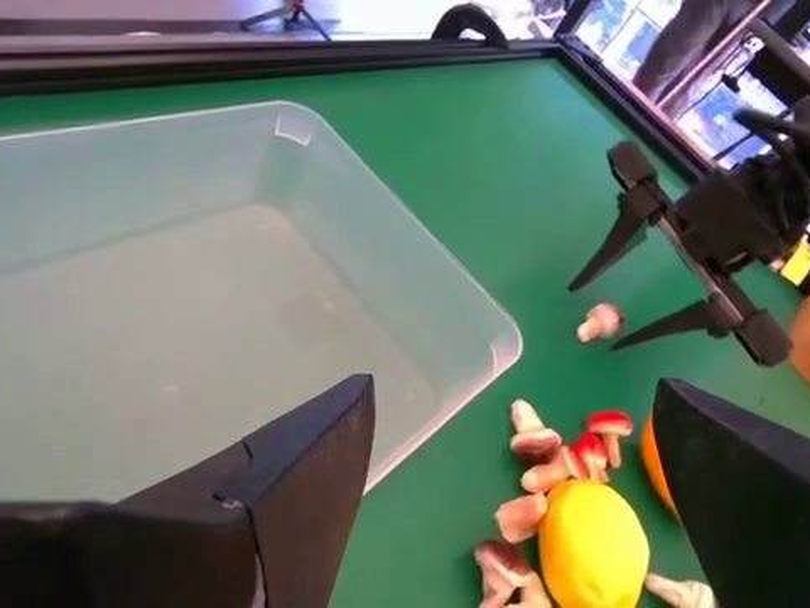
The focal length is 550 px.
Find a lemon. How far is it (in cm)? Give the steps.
Position in the image: (591, 537)
Edge pixels: (539, 543), (647, 543)
Span in pixels = 647 - 539 = 108 px
True span: about 5.1 cm
Depth = focal length * true span / span in pixels = 550 * 5.1 / 108 = 26.0 cm
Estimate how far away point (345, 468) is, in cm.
9.1
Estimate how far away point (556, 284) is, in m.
0.43
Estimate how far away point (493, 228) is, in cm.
43.2
